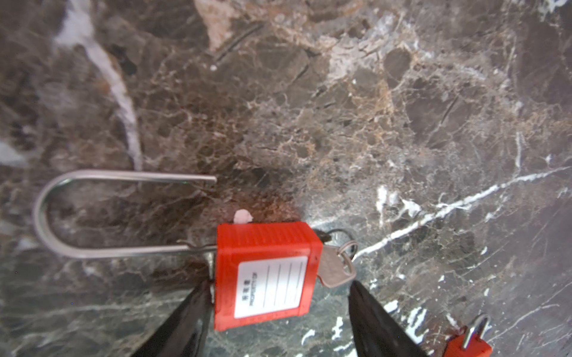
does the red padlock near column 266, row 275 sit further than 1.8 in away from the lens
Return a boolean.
True
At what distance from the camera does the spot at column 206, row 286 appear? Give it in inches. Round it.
About 3 in.
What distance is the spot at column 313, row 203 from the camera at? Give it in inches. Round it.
About 4 in.
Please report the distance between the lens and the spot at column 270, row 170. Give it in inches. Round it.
About 4 in.
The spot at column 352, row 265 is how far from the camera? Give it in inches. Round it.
About 5 in.
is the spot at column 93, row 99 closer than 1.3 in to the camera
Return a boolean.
False
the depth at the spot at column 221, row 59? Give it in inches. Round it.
About 3 in.
